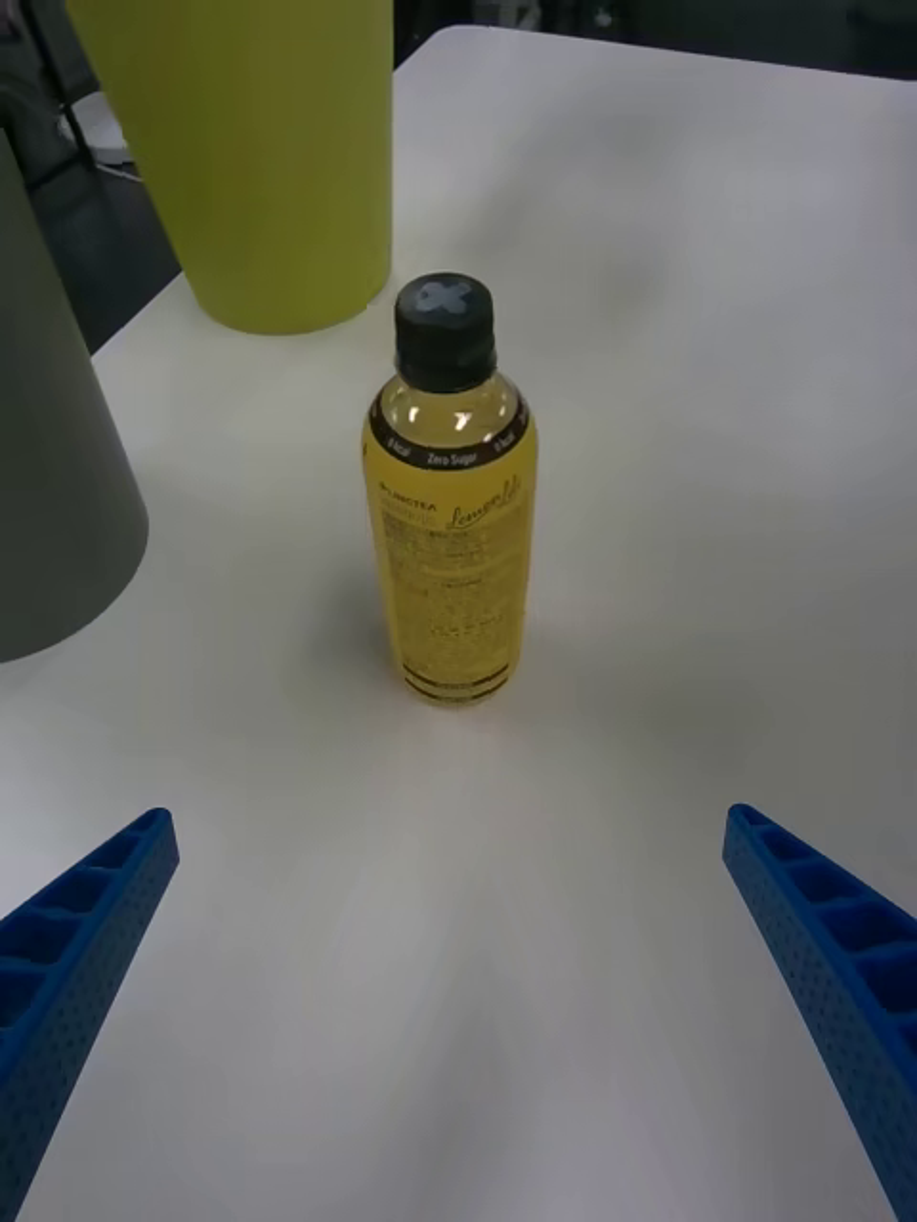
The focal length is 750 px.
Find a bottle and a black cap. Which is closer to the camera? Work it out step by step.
Bottle: pixel (449, 461), depth: about 24.2 cm
Black cap: pixel (444, 333), depth: about 21.6 cm
Depths: 21.6 < 24.2
Closer: black cap
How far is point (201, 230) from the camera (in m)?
0.487
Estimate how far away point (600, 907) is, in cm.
32.2
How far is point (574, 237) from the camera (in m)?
0.615
